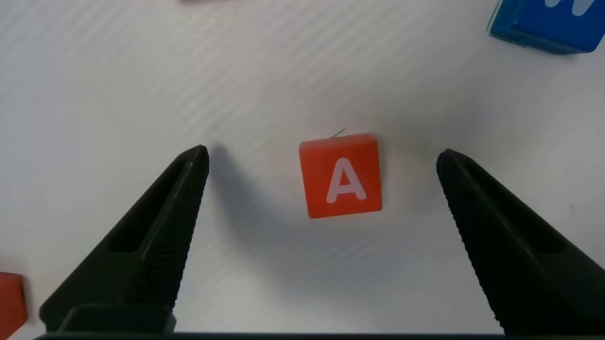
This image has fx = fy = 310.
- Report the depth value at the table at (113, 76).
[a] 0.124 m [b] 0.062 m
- a
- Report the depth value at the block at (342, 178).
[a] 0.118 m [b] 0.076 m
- a
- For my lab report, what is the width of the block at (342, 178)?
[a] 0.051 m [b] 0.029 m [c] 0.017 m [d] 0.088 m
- b
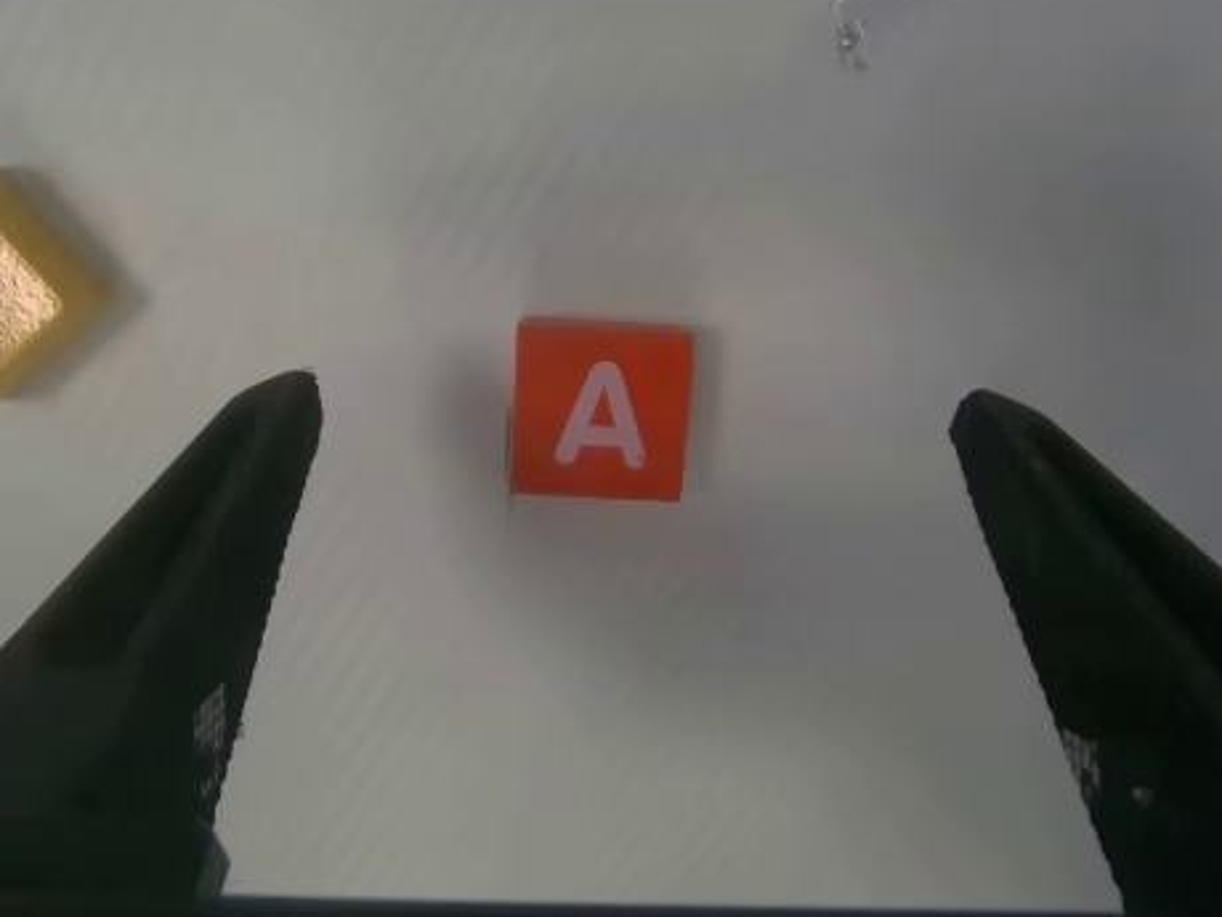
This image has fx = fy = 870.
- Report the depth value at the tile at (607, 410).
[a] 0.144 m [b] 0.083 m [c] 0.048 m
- a
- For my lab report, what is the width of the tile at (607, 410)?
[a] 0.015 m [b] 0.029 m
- b
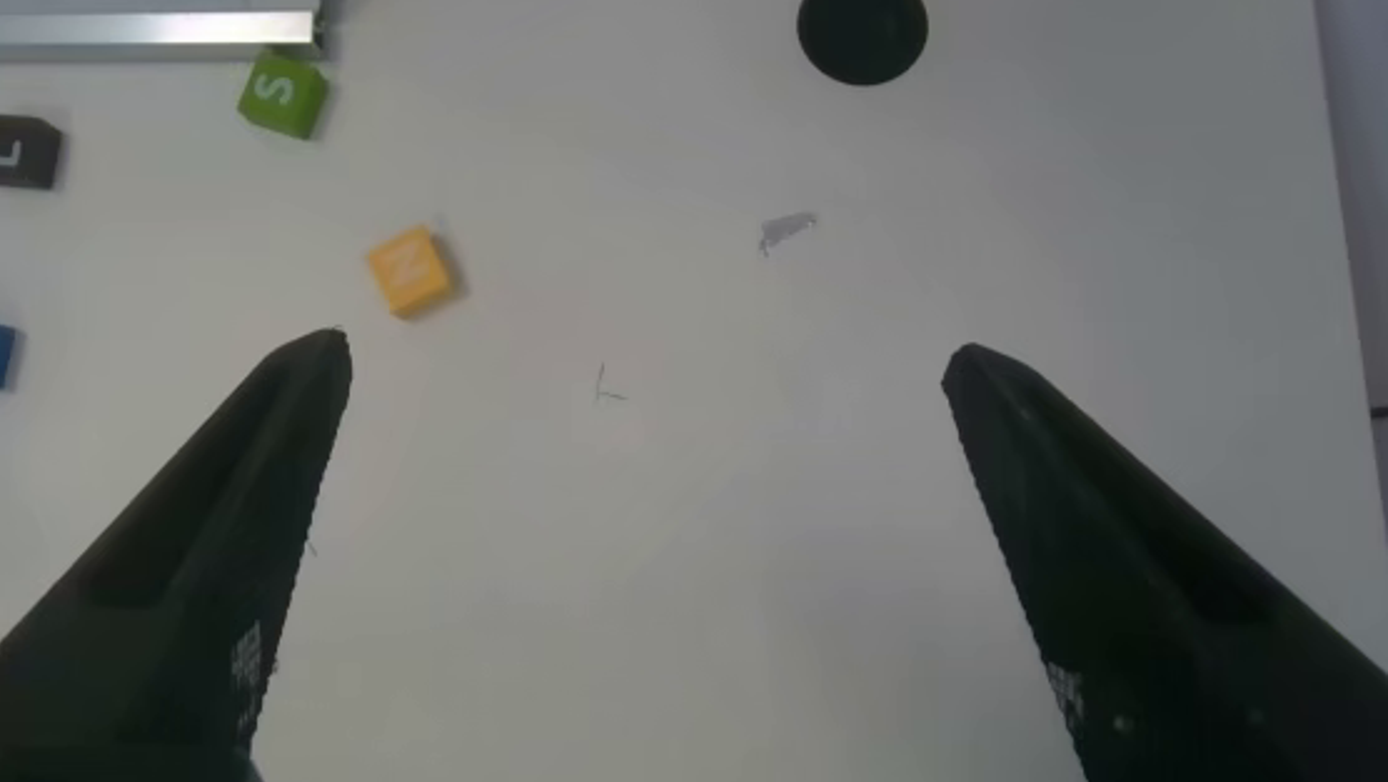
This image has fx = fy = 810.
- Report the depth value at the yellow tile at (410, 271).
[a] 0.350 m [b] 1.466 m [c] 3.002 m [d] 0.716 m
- a
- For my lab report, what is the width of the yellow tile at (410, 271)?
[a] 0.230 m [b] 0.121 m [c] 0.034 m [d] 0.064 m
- c
